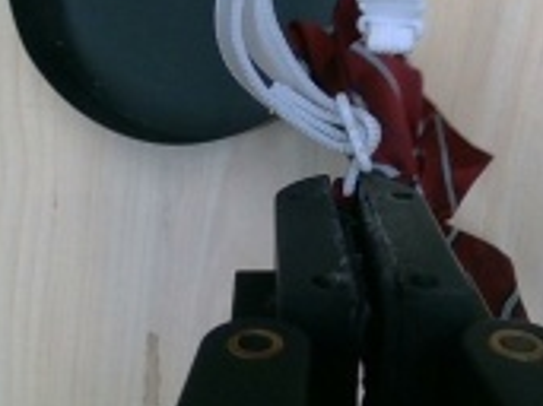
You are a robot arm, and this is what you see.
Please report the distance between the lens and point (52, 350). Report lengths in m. 0.352 m
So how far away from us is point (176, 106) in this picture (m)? 0.312 m
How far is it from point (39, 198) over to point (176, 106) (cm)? 8.6 cm
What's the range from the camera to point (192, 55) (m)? 0.306 m
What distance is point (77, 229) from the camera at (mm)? 337 mm
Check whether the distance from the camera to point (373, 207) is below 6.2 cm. no
